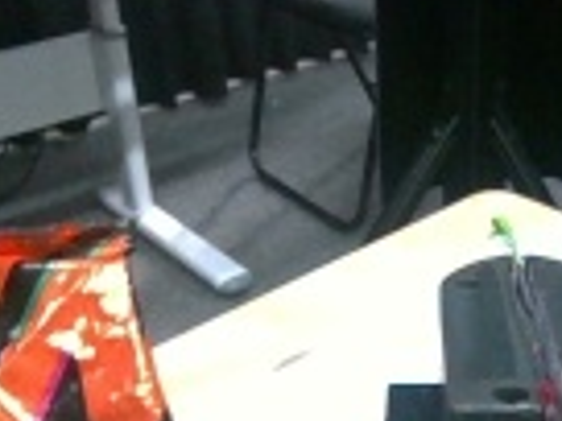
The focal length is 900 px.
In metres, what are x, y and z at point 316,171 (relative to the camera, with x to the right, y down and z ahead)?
(0.088, -0.088, 2.115)

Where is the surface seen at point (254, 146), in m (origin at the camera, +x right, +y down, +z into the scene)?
(-0.052, -0.143, 2.130)

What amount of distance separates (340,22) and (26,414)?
1549 millimetres

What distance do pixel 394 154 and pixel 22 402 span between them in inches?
56.55

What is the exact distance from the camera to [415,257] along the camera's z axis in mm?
586

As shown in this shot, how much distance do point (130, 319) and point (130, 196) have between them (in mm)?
1678

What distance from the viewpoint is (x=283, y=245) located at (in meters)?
1.813

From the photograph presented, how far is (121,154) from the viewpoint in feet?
6.094

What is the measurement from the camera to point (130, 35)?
7.695ft

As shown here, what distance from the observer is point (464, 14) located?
1.487 m

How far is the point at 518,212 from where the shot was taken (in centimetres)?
63.7

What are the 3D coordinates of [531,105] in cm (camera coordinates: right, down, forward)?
(45.3, -19.2, 160.3)

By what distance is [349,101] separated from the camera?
248.4cm

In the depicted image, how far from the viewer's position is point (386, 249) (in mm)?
600

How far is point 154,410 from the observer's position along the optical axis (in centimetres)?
22.3
